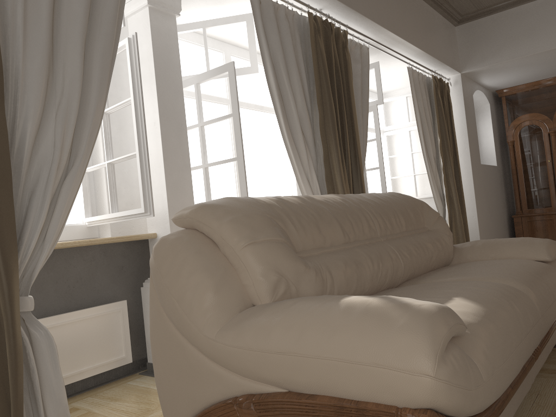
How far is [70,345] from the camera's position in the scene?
2.44 metres

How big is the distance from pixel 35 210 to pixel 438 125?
14.4ft

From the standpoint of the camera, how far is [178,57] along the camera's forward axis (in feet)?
9.43

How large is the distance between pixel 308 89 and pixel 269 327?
2294mm

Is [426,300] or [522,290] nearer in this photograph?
[426,300]

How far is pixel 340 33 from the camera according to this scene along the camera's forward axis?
11.8 ft

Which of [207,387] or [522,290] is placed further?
[522,290]

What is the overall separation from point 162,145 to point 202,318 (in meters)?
1.51

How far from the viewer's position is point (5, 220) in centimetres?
161

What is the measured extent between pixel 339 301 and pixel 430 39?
436 centimetres

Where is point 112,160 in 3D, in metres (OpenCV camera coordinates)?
(-0.87, -0.25, 2.52)

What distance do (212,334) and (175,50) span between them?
6.55ft

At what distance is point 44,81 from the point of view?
5.96 ft

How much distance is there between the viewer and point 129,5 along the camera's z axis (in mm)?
2789

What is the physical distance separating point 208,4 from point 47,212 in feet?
6.79

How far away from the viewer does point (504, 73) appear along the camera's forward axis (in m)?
5.81

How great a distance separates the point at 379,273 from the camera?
1.96 meters

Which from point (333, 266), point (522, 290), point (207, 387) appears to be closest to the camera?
point (207, 387)

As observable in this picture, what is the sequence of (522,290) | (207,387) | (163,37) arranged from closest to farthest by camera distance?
(207,387) → (522,290) → (163,37)

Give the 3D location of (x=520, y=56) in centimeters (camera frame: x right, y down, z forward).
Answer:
(264, -165, 524)

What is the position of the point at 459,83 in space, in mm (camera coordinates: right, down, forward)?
(2127, -1466, 5639)

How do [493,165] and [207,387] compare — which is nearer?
[207,387]

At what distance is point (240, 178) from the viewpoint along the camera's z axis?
293cm
